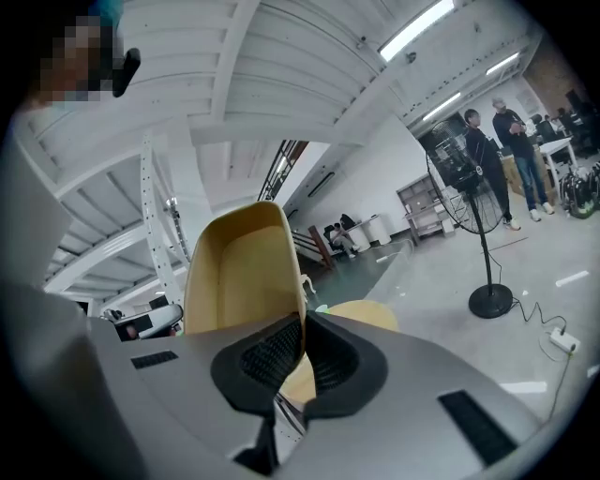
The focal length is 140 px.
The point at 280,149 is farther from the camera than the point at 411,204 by 3.2 ft.
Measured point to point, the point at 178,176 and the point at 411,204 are 14.1 ft apart.
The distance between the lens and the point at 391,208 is 11.6 ft.
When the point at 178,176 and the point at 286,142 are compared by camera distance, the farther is the point at 286,142.
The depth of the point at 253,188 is 26.2 ft.
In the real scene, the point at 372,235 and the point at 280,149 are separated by 13.2 ft, point to point.
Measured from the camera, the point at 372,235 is 14.2 ft away.
